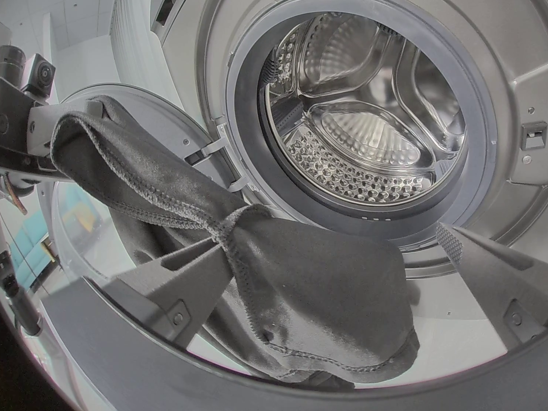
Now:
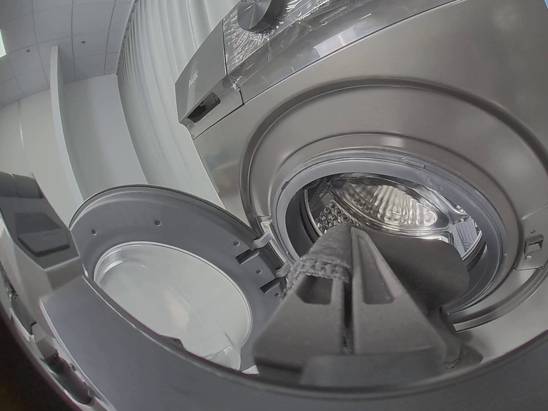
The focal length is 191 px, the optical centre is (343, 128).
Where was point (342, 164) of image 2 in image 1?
[281, 9]
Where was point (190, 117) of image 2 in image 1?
[159, 19]
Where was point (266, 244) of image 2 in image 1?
[221, 149]
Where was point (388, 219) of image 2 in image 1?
[367, 151]
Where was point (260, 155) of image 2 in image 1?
[213, 35]
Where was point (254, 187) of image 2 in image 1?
[209, 79]
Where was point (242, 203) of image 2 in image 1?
[200, 104]
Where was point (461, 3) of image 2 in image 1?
out of view
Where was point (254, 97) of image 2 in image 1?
out of view
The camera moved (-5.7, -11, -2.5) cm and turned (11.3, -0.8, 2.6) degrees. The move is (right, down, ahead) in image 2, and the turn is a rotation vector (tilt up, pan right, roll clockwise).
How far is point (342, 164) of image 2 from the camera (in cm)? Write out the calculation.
In image 1: (281, 9)
Lens distortion: too large to triangulate
Estimated depth ~ 19.6 cm
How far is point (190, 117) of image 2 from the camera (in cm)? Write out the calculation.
In image 1: (159, 19)
Lens distortion: too large to triangulate
Estimated depth ~ 29.0 cm
